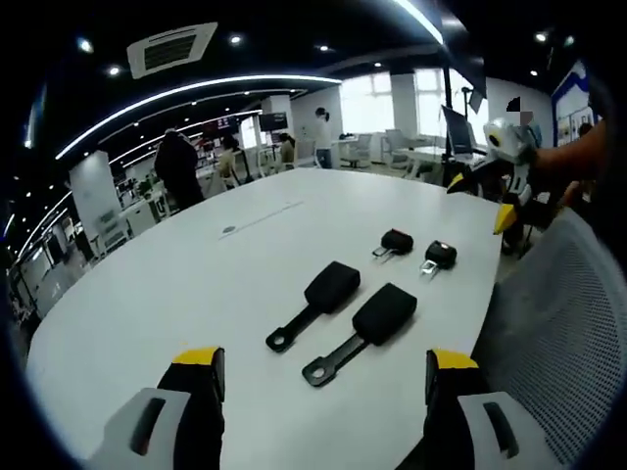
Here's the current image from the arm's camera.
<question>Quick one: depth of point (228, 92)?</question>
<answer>Point (228, 92) sits about 407.1 centimeters away.</answer>
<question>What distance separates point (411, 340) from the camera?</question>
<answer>Estimated at 23.2 centimeters.</answer>
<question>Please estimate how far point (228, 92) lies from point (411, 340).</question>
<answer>roughly 646.2 centimeters</answer>
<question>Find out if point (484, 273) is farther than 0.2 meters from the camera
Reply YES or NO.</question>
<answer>YES</answer>
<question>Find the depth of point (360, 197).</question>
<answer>Looks like 73.8 centimeters.</answer>
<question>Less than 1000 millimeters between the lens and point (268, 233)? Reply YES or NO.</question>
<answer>YES</answer>
